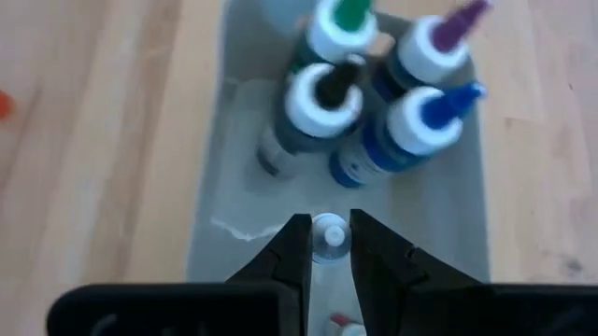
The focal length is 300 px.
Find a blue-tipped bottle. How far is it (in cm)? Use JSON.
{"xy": [404, 135], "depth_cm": 13.1}
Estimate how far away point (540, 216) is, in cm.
25.5
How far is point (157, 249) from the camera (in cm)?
18.1
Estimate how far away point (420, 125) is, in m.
0.127
